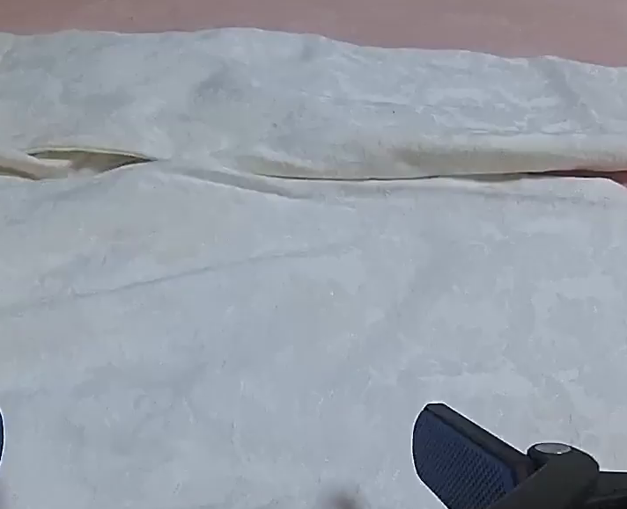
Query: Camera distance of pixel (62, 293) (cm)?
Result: 24.4 centimeters.
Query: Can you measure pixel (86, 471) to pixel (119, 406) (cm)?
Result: 2.7 centimeters.
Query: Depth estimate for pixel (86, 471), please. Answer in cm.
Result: 18.4 centimeters.
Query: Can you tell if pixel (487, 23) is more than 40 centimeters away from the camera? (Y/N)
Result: Y.
